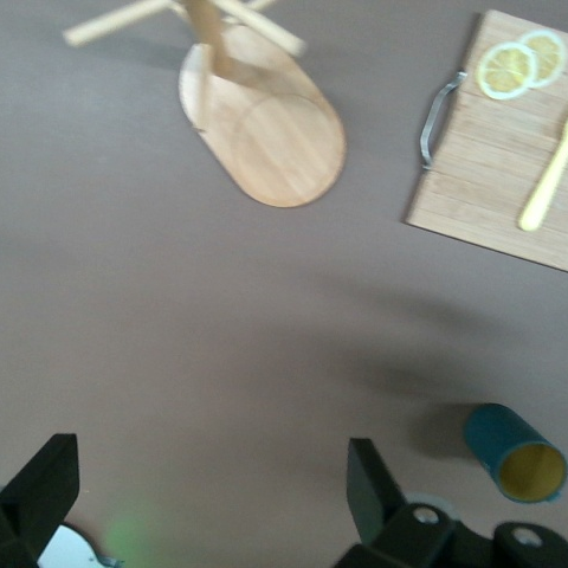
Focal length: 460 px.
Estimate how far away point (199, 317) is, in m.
0.595
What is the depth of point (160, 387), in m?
0.620
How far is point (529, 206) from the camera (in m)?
0.528
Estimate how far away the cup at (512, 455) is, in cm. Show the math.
Real size ≈ 7.8 cm
Edges: (492, 480), (535, 430)
Size in the image = √((535 - 492)² + (480 - 430)²) = 66 px
Distance = focal length · real size / size in the image = 460 · 7.8 / 66 = 54.4 cm
